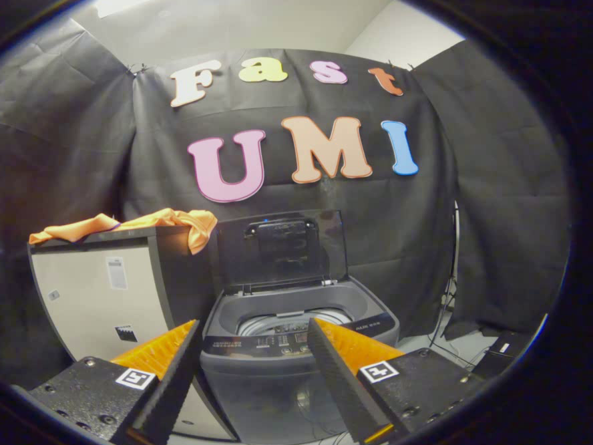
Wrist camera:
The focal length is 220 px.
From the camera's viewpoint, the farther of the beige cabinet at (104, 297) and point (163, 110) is point (163, 110).
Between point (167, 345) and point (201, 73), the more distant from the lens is point (201, 73).
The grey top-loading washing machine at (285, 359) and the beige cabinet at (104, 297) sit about 318mm from each other.
